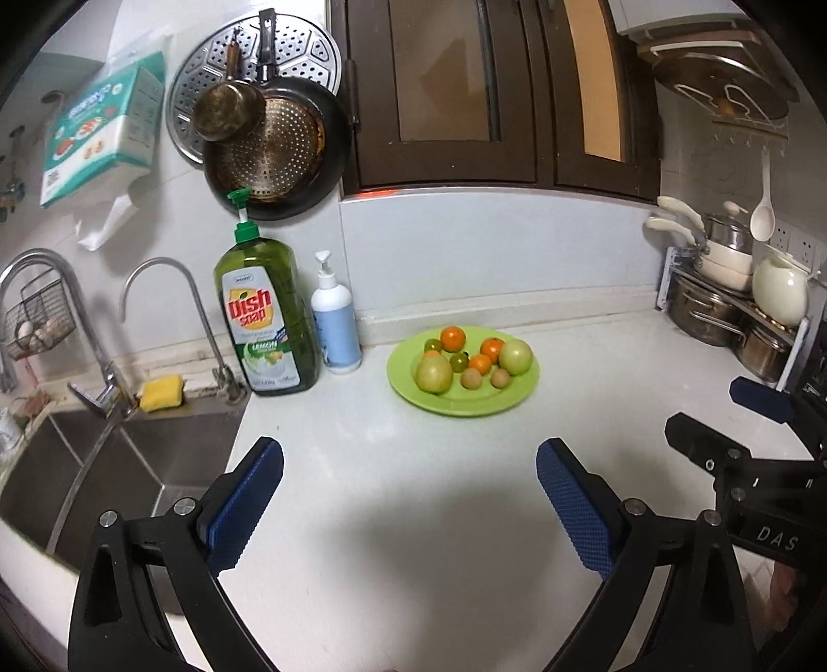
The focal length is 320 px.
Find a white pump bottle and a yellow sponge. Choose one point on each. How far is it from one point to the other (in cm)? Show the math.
White pump bottle: at (335, 322), depth ≈ 43.3 cm
Yellow sponge: at (161, 393), depth ≈ 44.1 cm
Difference in the image plane ≈ 36.4 cm
Depth difference = 44.1 - 43.3 = 0.8 cm
Straight-line distance = √(difference in the image plane² + depth difference²) = √(36.4² + 0.8²) = 36.4 cm
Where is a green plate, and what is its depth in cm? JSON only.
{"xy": [506, 400], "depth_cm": 37.9}
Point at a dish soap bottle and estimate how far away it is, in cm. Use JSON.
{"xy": [266, 316], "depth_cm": 37.5}
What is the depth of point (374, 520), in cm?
27.0
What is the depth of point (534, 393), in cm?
41.1
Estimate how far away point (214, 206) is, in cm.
39.3
